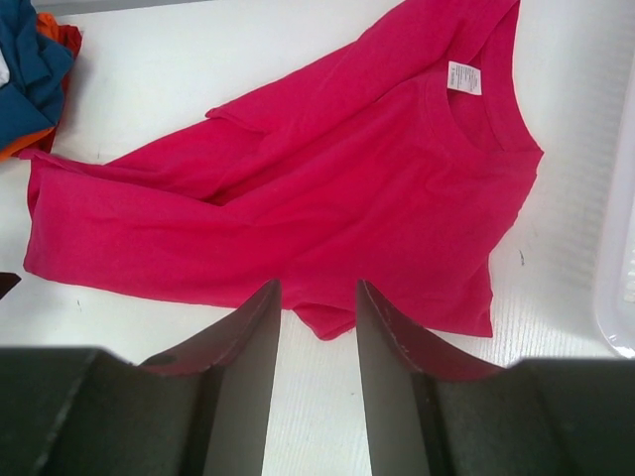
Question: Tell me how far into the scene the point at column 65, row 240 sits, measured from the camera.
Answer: Maybe 51.3 centimetres.

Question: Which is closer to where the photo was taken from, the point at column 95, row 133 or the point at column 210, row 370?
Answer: It looks like the point at column 210, row 370 is nearer.

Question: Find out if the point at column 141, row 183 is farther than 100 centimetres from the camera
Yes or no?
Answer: No

